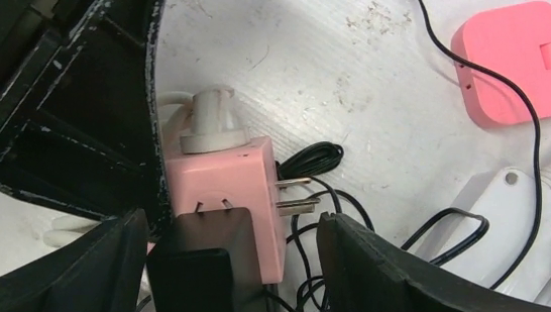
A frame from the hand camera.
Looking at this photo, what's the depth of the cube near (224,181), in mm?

181 mm

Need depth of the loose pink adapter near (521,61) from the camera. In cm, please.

25.0 cm

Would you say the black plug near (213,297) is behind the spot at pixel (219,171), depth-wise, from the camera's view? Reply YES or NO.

NO

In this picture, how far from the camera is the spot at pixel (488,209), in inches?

8.9 in

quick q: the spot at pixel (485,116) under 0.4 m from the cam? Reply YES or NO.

YES

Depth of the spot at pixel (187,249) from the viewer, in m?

0.144 m

